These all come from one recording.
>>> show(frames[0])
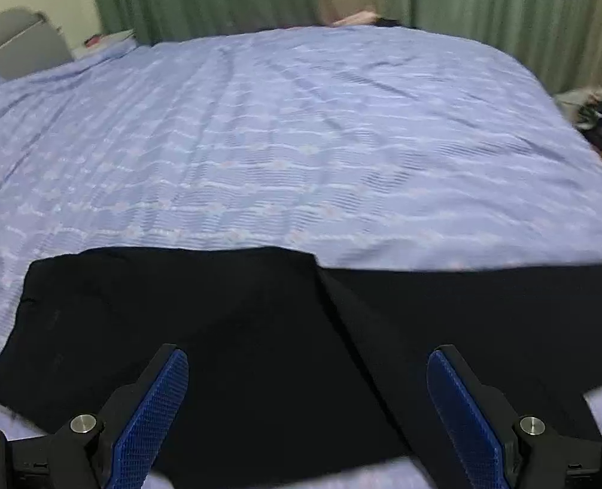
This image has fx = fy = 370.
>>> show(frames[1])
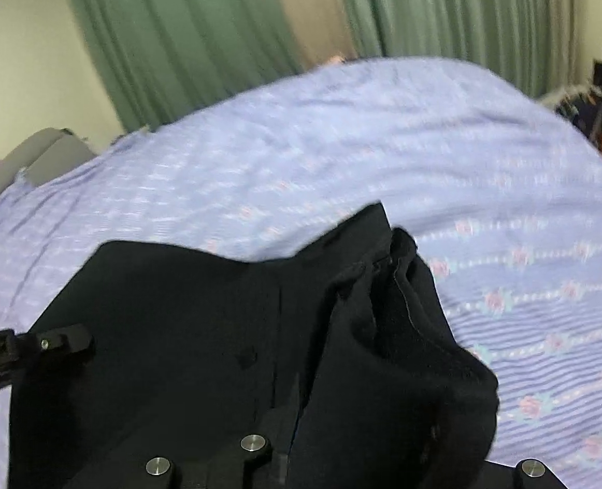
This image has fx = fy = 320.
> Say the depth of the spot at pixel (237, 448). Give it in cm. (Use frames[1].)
7.3
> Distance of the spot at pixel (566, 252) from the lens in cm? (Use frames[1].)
27.2
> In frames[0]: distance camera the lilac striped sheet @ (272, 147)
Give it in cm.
64.0
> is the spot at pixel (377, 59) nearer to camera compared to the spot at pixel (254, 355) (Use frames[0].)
no
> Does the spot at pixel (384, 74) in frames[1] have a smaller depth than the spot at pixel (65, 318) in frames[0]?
no
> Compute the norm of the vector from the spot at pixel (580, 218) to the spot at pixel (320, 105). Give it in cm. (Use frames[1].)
66.8
